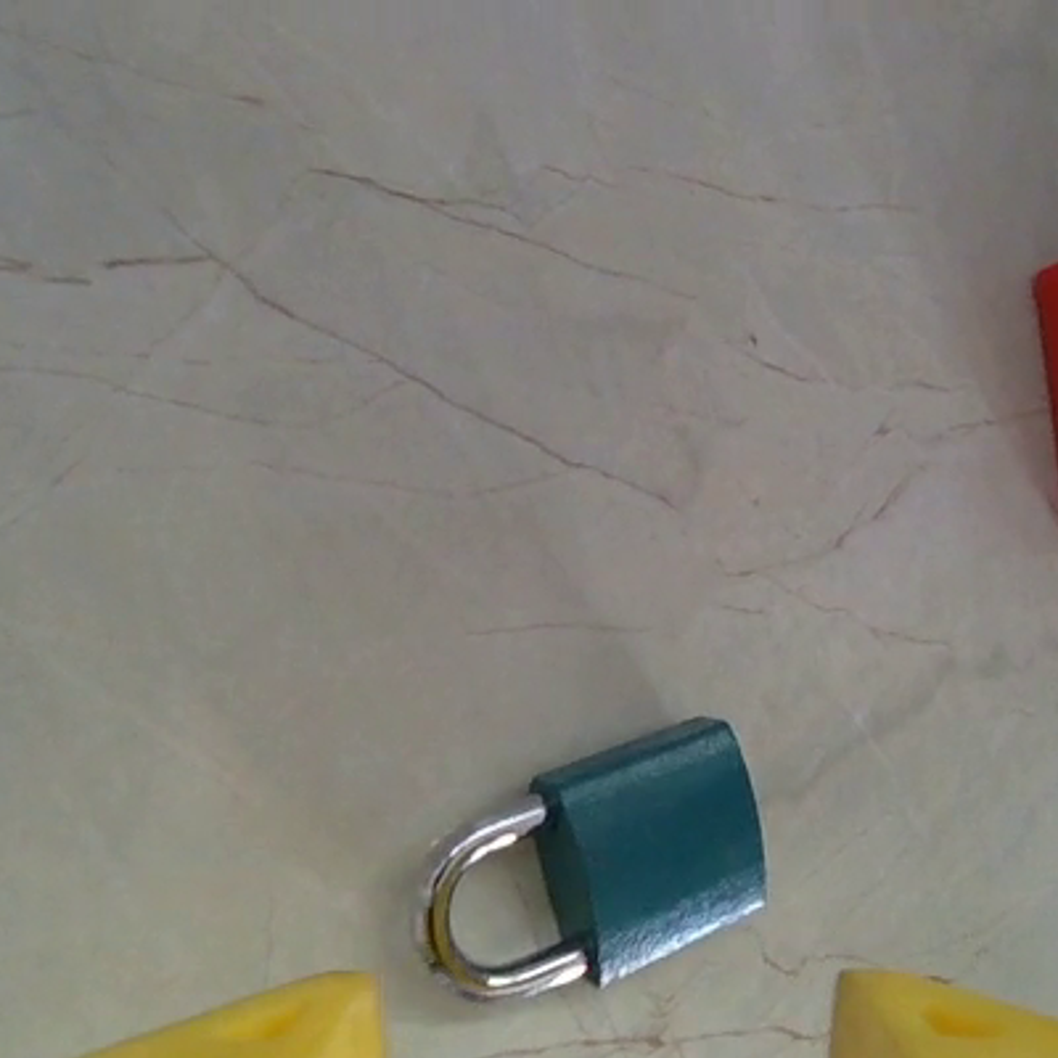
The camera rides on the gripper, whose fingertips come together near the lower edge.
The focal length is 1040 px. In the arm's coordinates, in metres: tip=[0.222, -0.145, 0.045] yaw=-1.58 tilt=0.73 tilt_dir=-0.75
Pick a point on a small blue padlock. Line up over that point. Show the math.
Small blue padlock: pixel (646, 826)
Where the gripper would land: (488, 969)
Gap right in the image ≈ 0.016 m
Gap up in the image ≈ 0.015 m
Image right, in the arm's axes = (cos(yaw), sin(yaw)) = (cos(-1.58), sin(-1.58)) = (-0.009, -1.000)
Image up, in the arm's axes = (-sin(yaw), cos(yaw)) = (1.000, -0.009)
Move = gap right × image right + gap up × image up = 0.016 × (-0.009, -1.000) + 0.015 × (1.000, -0.009) = (0.015, -0.016) m
New position = tip + move = (0.222, -0.145) + (0.015, -0.016) = (0.237, -0.161) m
Distance to move = √(0.015² + (-0.016)²) = 0.022 m
Lined up already (within 0.02 m)? 0.022 ≥ 0.02, so no
